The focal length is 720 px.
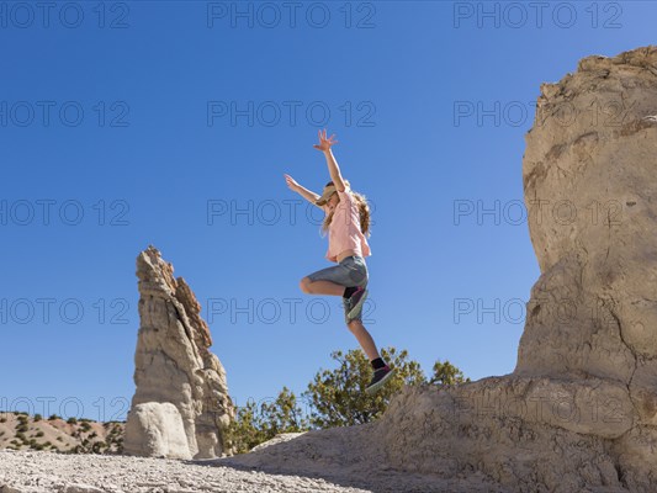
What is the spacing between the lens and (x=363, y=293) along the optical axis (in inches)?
325

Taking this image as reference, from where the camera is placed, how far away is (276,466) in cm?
823

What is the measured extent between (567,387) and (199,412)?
82.1ft

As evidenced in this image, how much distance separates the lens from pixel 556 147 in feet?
34.0

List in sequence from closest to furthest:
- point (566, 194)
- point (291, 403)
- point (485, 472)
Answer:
point (485, 472), point (566, 194), point (291, 403)

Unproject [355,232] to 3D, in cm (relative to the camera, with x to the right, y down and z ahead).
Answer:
(31, -16, 841)

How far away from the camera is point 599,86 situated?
10246mm

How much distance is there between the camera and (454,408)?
8533mm

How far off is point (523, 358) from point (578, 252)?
1.66 m

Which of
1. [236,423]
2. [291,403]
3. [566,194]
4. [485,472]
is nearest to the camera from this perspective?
[485,472]

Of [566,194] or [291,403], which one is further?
[291,403]

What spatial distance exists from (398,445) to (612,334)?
2943 mm

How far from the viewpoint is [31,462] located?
675cm

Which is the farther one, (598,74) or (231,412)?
(231,412)

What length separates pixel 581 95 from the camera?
10331 millimetres

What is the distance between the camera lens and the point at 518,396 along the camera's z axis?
27.8 ft

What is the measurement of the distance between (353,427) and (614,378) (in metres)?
3.39

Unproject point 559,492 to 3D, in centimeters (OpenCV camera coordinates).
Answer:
(247, 263, 775)

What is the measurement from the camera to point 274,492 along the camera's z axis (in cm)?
637

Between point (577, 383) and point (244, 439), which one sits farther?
point (244, 439)

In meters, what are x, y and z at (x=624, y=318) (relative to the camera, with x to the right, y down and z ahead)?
(3.63, 0.88, 8.89)

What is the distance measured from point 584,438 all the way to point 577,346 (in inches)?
44.8

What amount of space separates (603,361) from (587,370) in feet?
0.70
